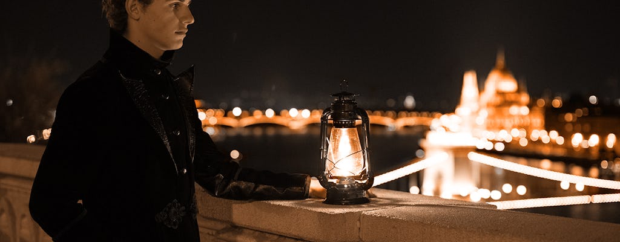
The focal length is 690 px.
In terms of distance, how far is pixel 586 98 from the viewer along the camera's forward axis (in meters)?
79.7

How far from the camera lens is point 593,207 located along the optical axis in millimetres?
41062

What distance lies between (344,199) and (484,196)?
1596 inches

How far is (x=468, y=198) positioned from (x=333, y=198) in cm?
1759

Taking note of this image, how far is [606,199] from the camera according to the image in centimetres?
3028

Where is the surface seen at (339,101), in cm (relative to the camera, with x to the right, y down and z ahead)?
(10, -6, 233)

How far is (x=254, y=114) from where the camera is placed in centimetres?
7000

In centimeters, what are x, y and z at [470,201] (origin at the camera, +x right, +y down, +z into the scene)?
(57, 29, 247)

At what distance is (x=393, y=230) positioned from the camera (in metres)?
1.94

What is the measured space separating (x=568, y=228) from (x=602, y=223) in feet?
0.43

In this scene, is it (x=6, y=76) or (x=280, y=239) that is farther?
(x=6, y=76)

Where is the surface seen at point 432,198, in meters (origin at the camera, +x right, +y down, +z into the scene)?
(0.45, 0.28, 2.54)

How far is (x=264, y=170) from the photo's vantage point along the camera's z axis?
2332mm

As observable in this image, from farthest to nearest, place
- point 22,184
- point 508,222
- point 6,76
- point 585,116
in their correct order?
1. point 585,116
2. point 6,76
3. point 22,184
4. point 508,222

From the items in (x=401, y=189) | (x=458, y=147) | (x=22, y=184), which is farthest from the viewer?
(x=401, y=189)

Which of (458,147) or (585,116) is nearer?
(458,147)

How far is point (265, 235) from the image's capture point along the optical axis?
7.56ft

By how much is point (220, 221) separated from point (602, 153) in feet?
206

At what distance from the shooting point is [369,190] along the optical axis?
8.08ft

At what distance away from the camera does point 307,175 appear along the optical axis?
237 centimetres

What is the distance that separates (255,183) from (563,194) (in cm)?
4641

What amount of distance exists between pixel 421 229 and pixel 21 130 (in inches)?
306

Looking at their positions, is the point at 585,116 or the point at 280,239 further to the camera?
the point at 585,116
